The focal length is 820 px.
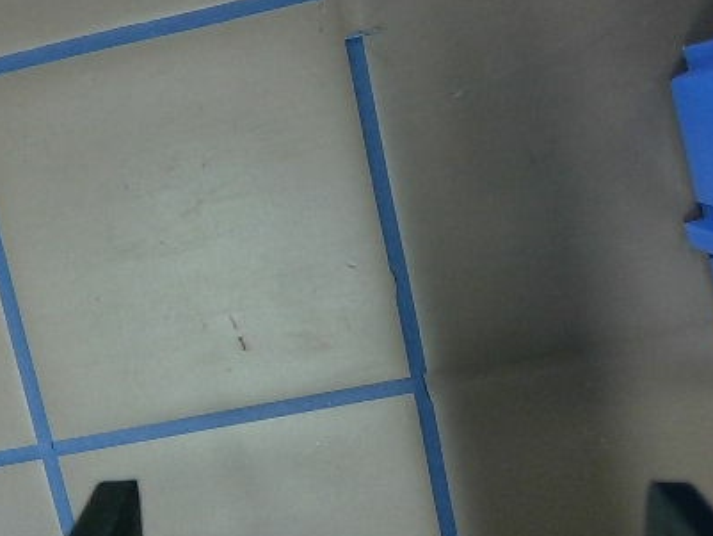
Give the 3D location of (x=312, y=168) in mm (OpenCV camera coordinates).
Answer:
(-26, -59, 484)

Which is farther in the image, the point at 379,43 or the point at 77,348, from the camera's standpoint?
the point at 77,348

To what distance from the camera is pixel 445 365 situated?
1.650ft

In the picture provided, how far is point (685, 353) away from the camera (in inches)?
19.51

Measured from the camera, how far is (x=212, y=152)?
19.06 inches

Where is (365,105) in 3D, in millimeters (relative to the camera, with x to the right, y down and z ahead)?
(5, -94, 476)

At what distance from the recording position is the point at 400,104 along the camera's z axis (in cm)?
47.5

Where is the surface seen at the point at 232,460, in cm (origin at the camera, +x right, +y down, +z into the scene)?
(-7.9, 12.1, 52.0)

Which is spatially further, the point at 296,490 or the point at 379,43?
the point at 296,490

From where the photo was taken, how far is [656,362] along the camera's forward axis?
497 mm

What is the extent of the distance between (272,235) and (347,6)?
5.53 inches

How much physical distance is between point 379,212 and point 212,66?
0.13 metres

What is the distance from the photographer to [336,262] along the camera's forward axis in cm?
49.4

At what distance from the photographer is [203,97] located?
1.569ft

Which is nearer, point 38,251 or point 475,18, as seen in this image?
point 475,18

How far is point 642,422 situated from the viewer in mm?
505

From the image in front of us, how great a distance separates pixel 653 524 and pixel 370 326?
14.22 inches

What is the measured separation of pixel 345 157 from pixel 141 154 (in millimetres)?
123

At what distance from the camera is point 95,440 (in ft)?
1.71

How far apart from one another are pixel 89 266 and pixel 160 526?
0.571 feet

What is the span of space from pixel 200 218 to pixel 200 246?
1.7cm
